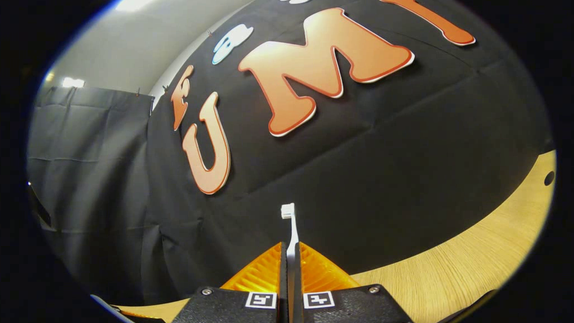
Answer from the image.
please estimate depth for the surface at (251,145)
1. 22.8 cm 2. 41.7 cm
2
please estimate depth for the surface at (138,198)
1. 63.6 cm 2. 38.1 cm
1
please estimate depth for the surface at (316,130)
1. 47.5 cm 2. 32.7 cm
2
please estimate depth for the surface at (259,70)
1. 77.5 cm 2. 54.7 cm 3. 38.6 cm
3
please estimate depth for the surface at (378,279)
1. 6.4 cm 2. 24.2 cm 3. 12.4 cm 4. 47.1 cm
2
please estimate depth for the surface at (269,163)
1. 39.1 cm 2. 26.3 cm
1
